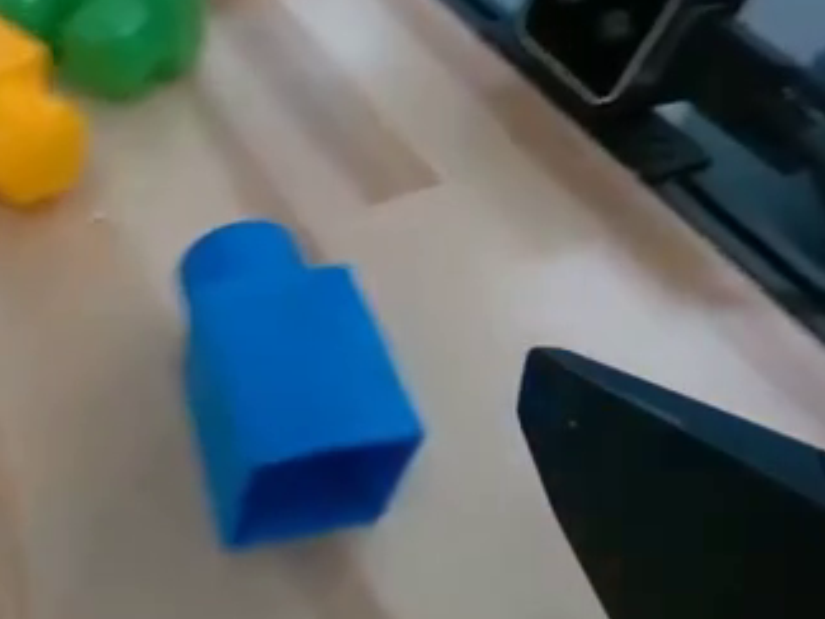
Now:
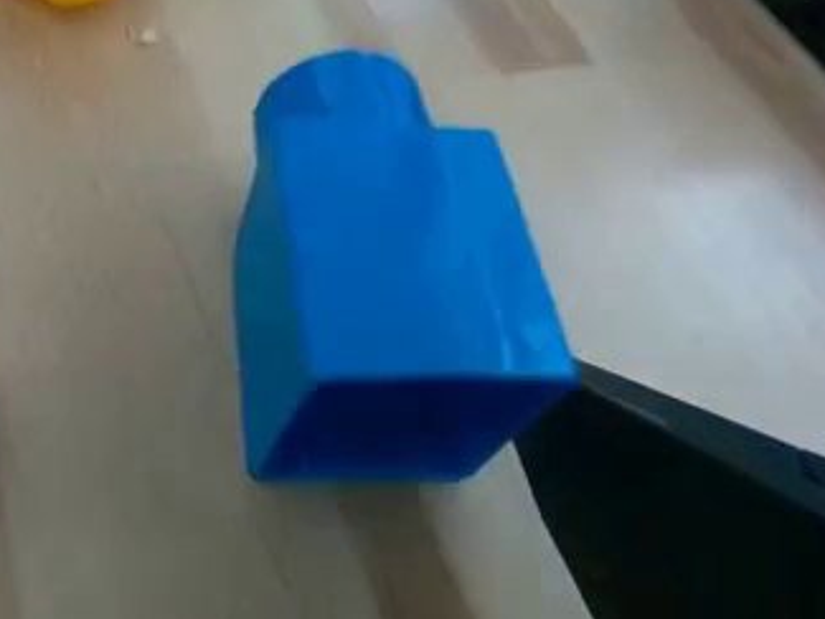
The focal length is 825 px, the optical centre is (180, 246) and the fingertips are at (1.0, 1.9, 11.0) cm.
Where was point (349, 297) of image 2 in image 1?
[263, 405]
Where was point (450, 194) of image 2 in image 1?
[324, 317]
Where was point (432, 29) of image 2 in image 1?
[311, 177]
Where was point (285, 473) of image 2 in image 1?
[246, 540]
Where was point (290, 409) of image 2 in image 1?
[241, 489]
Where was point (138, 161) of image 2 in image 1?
[102, 317]
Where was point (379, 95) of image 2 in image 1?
[268, 252]
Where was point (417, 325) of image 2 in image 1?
[310, 417]
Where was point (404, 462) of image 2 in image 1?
[322, 518]
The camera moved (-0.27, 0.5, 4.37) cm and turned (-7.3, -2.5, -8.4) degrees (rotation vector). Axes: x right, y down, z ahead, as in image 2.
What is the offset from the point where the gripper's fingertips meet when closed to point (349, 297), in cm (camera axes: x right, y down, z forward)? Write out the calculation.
In image 1: (263, 405)
Lens distortion: small
Corrected for the turn = (263, 405) rotated by (7.3, 2.5, 8.4) degrees = (281, 312)
Disparity in x = 281 - 349 = -68 px
Pixels from centre = 281 - 180 = 101 px
Depth = (focal length × move right - pixels from centre × move ahead) / disparity = (825 × (-0.27) - 101 × 4.37) / (-68) = (-222.75 - 441.37) / (-68) = -664.12 / (-68) = 9.8 cm
Right of the camera = (x - centre x) × depth / focal length = (349 - 180) × 9.8 / 825 = 2.0 cm
Down from the camera = (y - centre y) × depth / focal length = (297 - 246) × 9.8 / 825 = 0.6 cm
Offset = (right, down, depth) - fingertips = (2.0, 0.6, 9.8) - (1.0, 1.9, 11.0) = (1.0, -1.3, -1.2) cm
Between the fingers? maybe
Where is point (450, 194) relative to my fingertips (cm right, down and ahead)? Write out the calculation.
In image 1: (324, 317)
Lens distortion: small
Corrected for the turn = (324, 317) rotated by (7.3, 2.5, 8.4) degrees = (356, 235)
Disparity in x = 356 - 450 = -94 px
Pixels from centre = 356 - 180 = 176 px
Depth = (focal length × move right - pixels from centre × move ahead) / disparity = (825 × (-0.27) - 176 × 4.37) / (-94) = (-222.75 - 769.12) / (-94) = -991.87 / (-94) = 10.6 cm
Right of the camera = (x - centre x) × depth / focal length = (450 - 180) × 10.6 / 825 = 3.5 cm
Down from the camera = (y - centre y) × depth / focal length = (194 - 246) × 10.6 / 825 = -0.7 cm
Offset = (right, down, depth) - fingertips = (3.5, -0.7, 10.6) - (1.0, 1.9, 11.0) = (2.5, -2.6, -0.4) cm
Between the fingers? no
